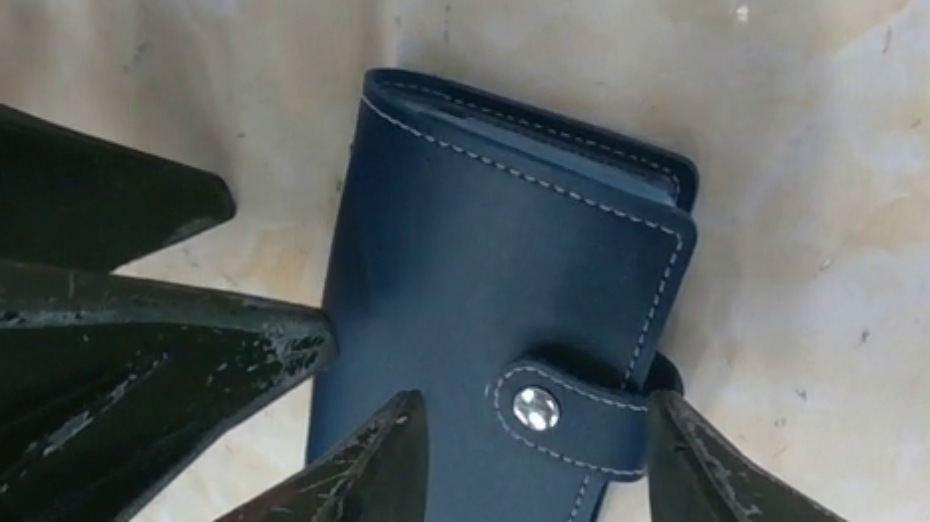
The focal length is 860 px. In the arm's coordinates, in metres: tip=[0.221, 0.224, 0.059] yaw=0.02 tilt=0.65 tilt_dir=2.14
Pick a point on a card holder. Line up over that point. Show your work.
Card holder: at (514, 226)
Going straight down, the gripper lands at: (585, 353)
Error right in the picture ≈ -0.015 m
Error up in the picture ≈ 0.024 m
Picture right, in the arm's axes = (cos(yaw), sin(yaw)) = (cos(0.02), sin(0.02)) = (1.000, 0.020)
Picture up, in the arm's axes = (-sin(yaw), cos(yaw)) = (-0.020, 1.000)
Move = error right × picture right + error up × picture up = -0.015 × (1.000, 0.020) + 0.024 × (-0.020, 1.000) = (-0.015, 0.024) m
Target = tip + move = (0.221, 0.224) + (-0.015, 0.024) = (0.206, 0.248) m
Distance to move = √((-0.015)² + 0.024²) = 0.028 m
Lined up before the move (within 0.02 m)? 0.028 ≥ 0.02, so no
